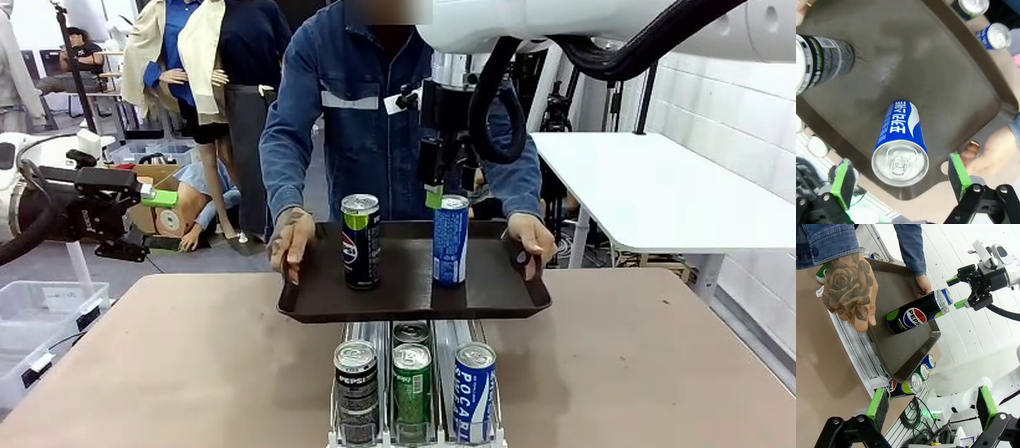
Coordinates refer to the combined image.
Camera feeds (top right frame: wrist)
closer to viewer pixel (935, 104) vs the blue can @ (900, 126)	The blue can @ (900, 126).
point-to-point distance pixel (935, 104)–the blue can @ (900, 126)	0.11 m.
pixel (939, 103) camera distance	0.27 m.
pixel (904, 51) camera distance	0.24 m.
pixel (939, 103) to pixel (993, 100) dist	0.10 m.
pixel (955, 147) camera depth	0.30 m.
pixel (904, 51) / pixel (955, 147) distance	0.19 m.
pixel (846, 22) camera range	0.22 m.
